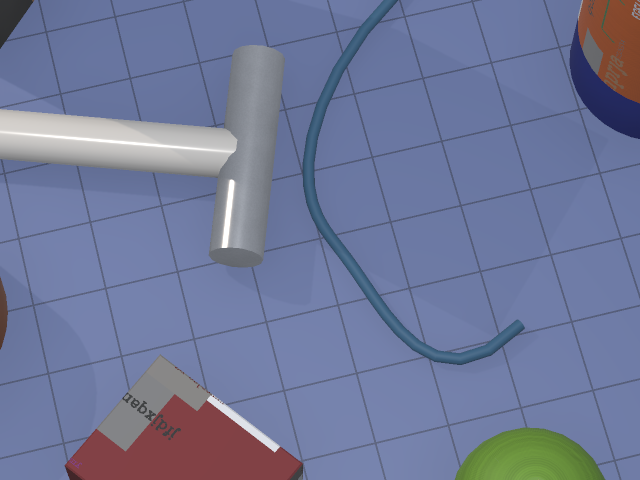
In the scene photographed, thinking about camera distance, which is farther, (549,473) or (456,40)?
(456,40)

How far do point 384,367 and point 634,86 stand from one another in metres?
0.18

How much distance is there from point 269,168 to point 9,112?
0.437 ft

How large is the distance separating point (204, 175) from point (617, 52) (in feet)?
0.70

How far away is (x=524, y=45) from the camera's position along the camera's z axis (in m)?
1.18

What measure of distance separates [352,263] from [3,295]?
17.2cm

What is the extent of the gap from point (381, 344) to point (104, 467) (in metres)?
0.15

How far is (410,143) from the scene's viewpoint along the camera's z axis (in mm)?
1156

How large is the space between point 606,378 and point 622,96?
139 millimetres

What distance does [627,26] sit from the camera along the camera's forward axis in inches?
41.81

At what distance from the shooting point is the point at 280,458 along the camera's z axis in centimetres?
106.6

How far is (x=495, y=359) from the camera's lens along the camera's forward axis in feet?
3.65

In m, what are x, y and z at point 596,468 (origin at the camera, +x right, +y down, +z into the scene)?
(0.126, 0.104, 1.041)

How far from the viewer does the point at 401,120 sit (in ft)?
3.81

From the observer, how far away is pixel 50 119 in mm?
1134

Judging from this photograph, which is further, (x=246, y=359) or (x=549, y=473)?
(x=246, y=359)

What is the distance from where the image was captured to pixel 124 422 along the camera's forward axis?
3.517 feet

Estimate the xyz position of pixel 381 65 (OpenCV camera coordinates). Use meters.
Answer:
(0.032, -0.090, 1.172)

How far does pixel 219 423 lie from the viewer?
3.517ft

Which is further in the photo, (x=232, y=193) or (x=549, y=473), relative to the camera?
(x=232, y=193)

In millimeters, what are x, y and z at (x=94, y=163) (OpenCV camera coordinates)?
(-112, -38, 1135)
